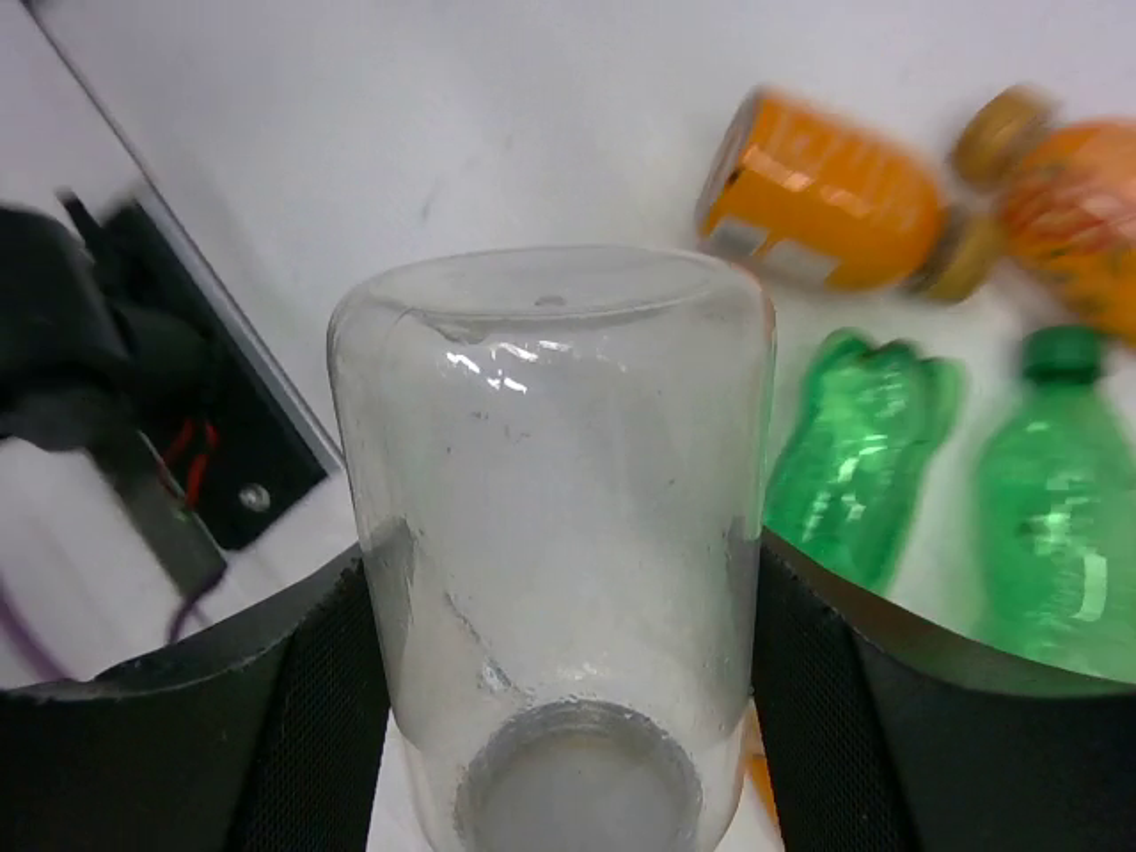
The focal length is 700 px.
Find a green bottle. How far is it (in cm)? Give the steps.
Position in the image: (877, 403)
Edge pixels: (796, 428), (921, 479)
Size in pixels = sqrt((921 - 796)^2 + (479 - 428)^2) = 135 px
Physical size: about 4.9 cm
Distance = focal length * physical size / size in pixels = 700 * 4.9 / 135 = 25.4 cm
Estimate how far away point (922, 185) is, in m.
0.249
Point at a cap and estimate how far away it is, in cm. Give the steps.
Position in the image: (1062, 350)
Edge pixels: (1063, 327), (1063, 377)
Size in pixels = 377 - 327 = 50 px
Physical size: about 2.0 cm
Distance = focal length * physical size / size in pixels = 700 * 2.0 / 50 = 28.0 cm
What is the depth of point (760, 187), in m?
0.251
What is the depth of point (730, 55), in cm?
31.4
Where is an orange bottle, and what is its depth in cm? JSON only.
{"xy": [1067, 205], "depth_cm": 25.3}
